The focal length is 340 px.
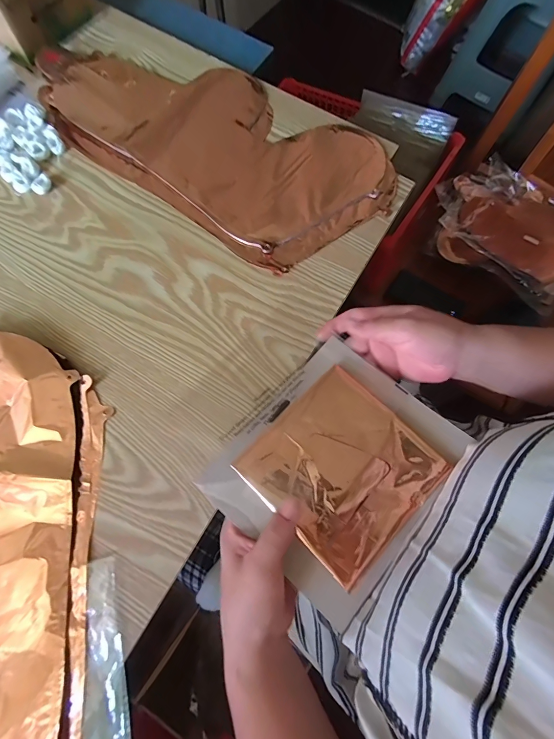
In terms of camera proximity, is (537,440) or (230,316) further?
(230,316)

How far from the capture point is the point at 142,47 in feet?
1.560

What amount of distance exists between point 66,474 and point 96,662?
153 millimetres

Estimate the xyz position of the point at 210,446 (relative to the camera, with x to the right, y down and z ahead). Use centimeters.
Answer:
(-6.4, 7.4, 32.8)

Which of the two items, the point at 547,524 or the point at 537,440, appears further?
the point at 537,440

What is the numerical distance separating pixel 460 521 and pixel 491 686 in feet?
0.278

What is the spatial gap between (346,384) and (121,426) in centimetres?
22.3

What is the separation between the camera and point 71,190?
408 mm

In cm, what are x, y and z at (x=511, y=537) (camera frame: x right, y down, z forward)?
(13.4, 9.6, 19.5)

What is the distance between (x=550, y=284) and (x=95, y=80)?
830 mm

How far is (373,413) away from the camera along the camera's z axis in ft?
1.024

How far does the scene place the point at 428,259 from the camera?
73.9 centimetres

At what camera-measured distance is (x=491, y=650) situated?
16.6cm

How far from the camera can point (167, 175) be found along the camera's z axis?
0.417m

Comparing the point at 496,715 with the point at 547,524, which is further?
the point at 547,524

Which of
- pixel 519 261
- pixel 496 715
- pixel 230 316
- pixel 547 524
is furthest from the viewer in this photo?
pixel 519 261

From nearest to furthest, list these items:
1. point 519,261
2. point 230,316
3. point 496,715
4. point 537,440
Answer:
point 496,715 < point 537,440 < point 230,316 < point 519,261

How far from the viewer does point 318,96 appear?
0.814m

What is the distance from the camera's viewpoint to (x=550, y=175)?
84.3 centimetres

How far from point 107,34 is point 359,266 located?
49.9 centimetres

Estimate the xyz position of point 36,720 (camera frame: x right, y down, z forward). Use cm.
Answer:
(-18.4, 27.0, 26.1)

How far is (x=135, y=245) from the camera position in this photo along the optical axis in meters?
0.390

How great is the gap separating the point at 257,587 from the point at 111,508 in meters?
0.158
